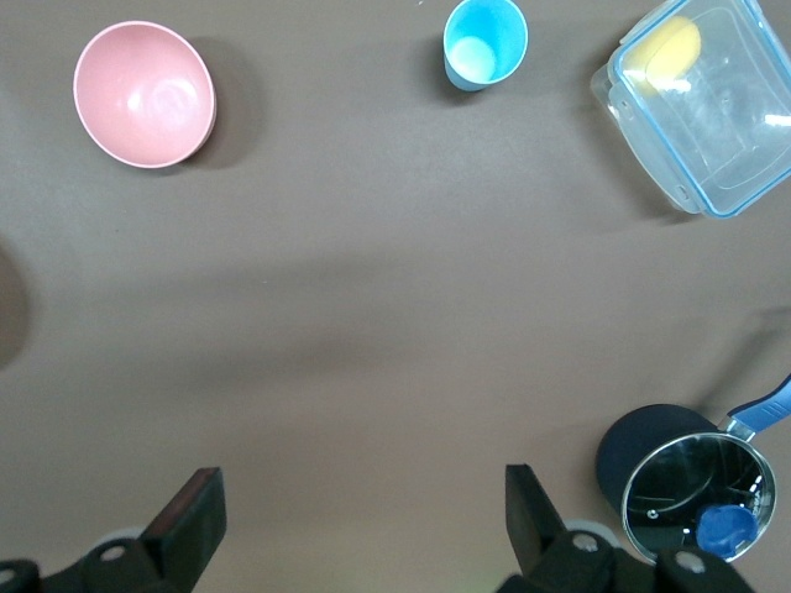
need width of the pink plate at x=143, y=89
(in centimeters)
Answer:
13.4
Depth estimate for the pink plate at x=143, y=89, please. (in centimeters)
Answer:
50.0
